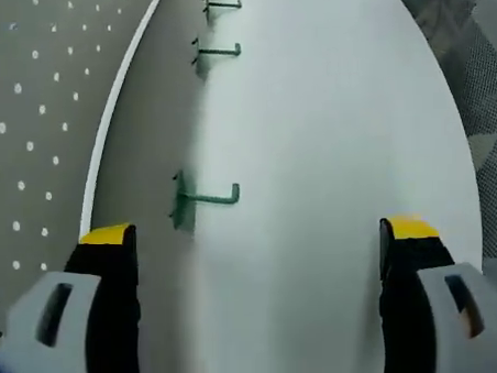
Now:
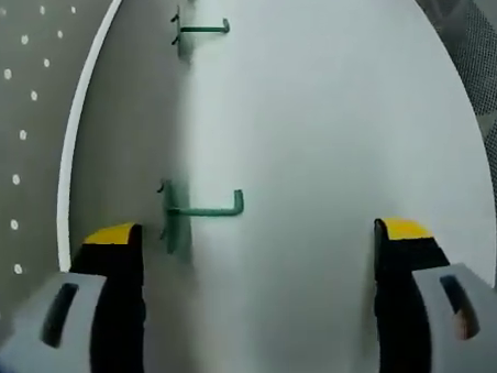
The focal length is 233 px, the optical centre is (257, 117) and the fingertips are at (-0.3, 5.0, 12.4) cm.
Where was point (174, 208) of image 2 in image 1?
[184, 193]
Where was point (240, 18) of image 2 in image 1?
[253, 39]
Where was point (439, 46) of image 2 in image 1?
[435, 66]
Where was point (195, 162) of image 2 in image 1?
[204, 158]
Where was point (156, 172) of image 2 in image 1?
[172, 164]
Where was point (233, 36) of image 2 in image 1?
[244, 58]
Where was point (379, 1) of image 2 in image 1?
[381, 25]
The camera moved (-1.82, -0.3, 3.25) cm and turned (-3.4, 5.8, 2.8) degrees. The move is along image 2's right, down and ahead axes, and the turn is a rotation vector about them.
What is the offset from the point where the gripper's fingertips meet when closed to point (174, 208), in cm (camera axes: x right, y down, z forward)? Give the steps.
In image 1: (184, 193)
Lens distortion: too large to triangulate
Depth by eye: about 11.9 cm
Right of the camera: about -4.7 cm
Down from the camera: about 5.2 cm
Offset = (right, down, depth) - fingertips = (-4.7, 5.2, 11.9) - (-0.3, 5.0, 12.4) = (-4.4, 0.2, -0.5) cm
Would closing now pinch that exact spot? maybe
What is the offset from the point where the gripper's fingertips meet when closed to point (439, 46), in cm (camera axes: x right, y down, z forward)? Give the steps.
In image 1: (435, 66)
Lens distortion: too large to triangulate
Depth by eye: about 18.9 cm
Right of the camera: about 20.0 cm
Down from the camera: about -7.7 cm
Offset = (right, down, depth) - fingertips = (20.0, -7.7, 18.9) - (-0.3, 5.0, 12.4) = (20.3, -12.7, 6.5) cm
Would closing now pinch that exact spot? no
